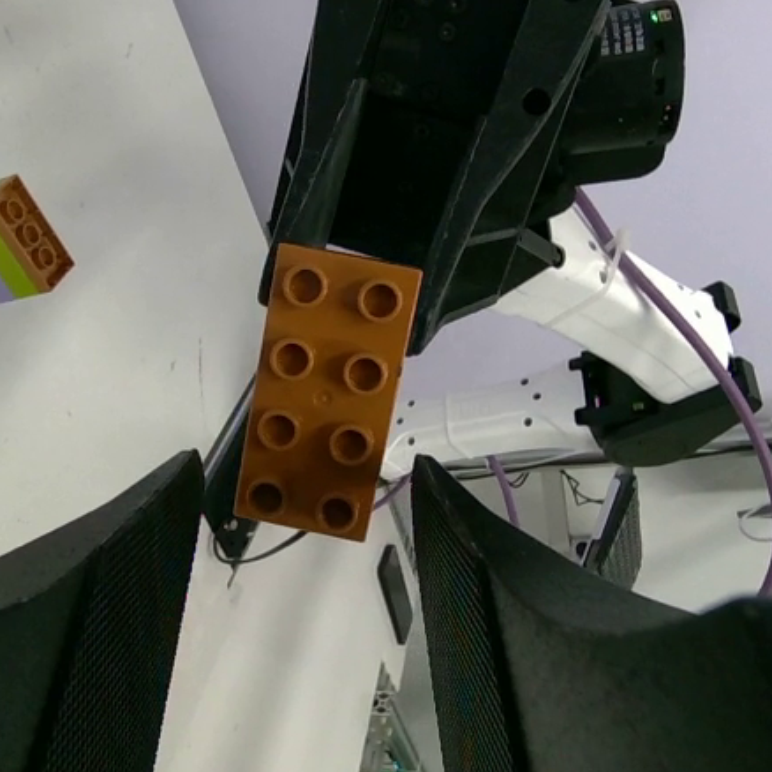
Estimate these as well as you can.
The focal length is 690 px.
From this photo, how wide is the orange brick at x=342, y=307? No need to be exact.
1 inch
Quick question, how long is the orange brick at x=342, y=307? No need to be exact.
2 inches
